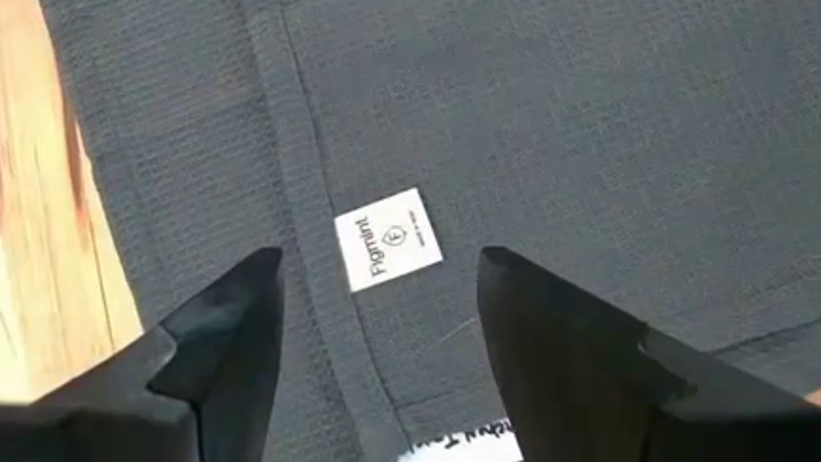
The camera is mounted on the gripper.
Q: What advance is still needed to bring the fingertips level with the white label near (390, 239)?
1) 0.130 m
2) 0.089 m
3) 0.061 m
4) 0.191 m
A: 2
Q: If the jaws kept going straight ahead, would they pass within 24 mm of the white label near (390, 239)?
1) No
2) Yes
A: 1
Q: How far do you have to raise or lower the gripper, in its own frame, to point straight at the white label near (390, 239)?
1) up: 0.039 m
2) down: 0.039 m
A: 2
